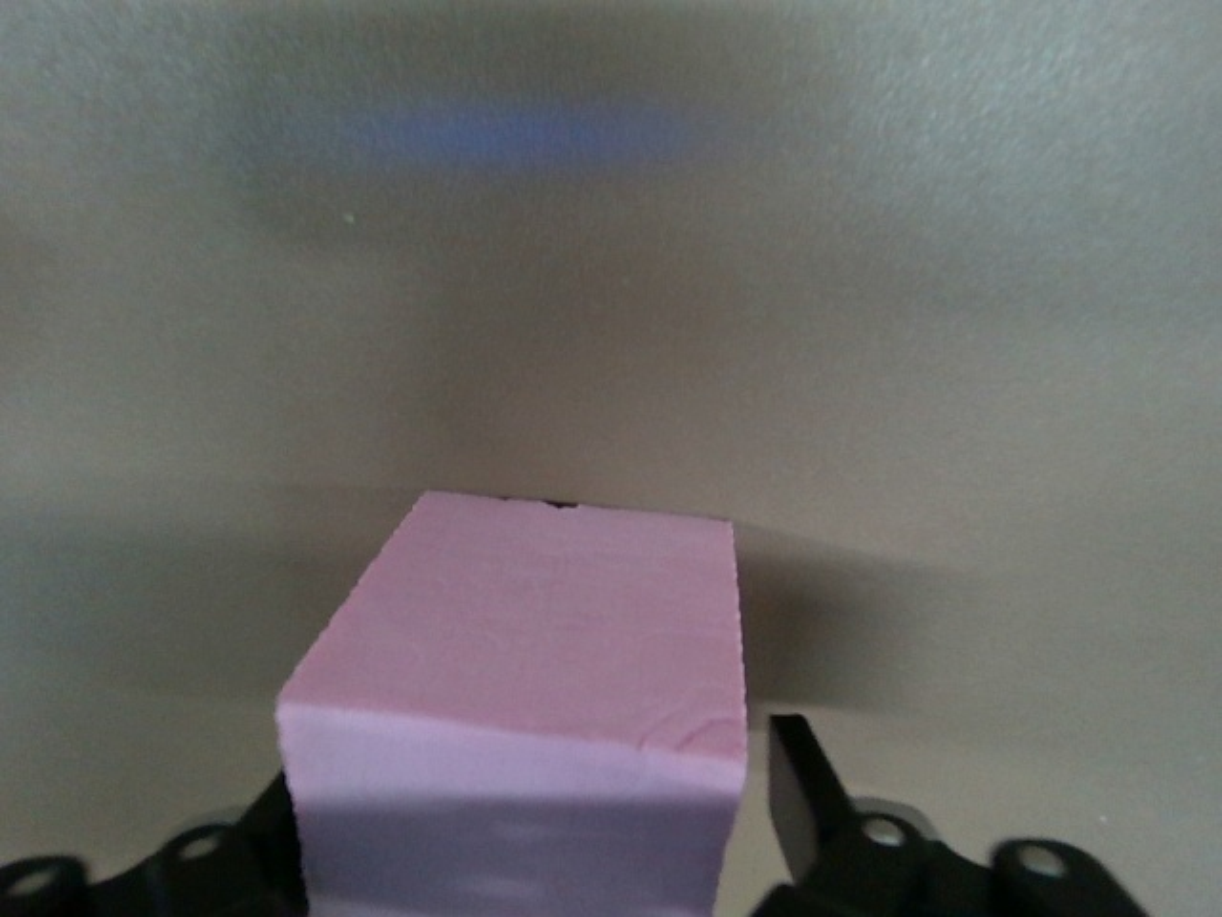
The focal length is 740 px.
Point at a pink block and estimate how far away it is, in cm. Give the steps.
Location: (510, 721)
Endpoints: (279, 704), (743, 704)
Size in the image = 743 - 279 = 464 px
Actual size ≈ 6.5 cm
Distance from the camera = focal length × actual size / size in the image = 740 × 6.5 / 464 = 10.4 cm
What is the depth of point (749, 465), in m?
0.14
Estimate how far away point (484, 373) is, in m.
0.14
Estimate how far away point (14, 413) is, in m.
0.15
